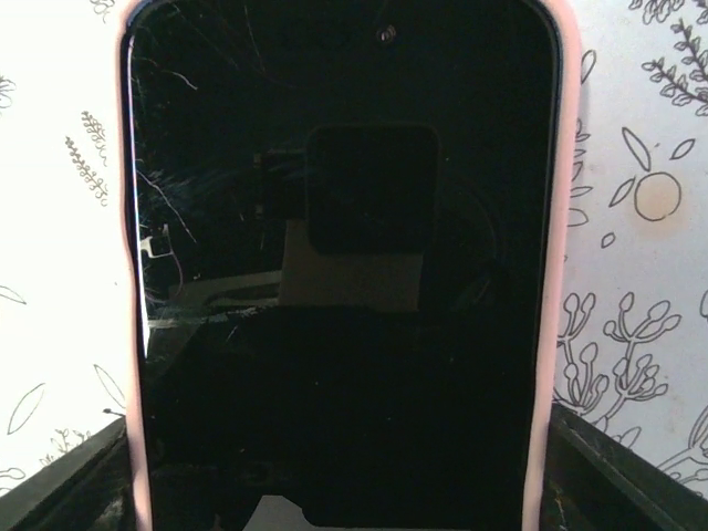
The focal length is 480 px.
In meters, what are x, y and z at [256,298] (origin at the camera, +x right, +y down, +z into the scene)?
(-0.017, 0.006, 0.080)

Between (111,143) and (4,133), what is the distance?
2.0 centimetres

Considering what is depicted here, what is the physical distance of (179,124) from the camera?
77 mm

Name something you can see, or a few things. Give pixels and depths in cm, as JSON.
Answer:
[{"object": "pink phone case", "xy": [560, 220], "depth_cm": 8.2}]

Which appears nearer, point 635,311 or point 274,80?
point 274,80

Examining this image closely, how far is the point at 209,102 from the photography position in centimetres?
7.6

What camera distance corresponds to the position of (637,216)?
92mm

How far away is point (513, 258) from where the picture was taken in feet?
0.267

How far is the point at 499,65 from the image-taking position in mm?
77

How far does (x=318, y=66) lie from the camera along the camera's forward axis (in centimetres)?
7.5

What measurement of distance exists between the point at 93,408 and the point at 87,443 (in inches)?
0.79

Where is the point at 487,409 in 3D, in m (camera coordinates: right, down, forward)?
(0.023, 0.025, 0.084)

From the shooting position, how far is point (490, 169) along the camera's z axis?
0.079 metres

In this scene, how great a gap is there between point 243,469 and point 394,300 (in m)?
0.041

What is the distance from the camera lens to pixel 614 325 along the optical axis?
0.096 metres

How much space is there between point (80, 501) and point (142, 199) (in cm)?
4.8
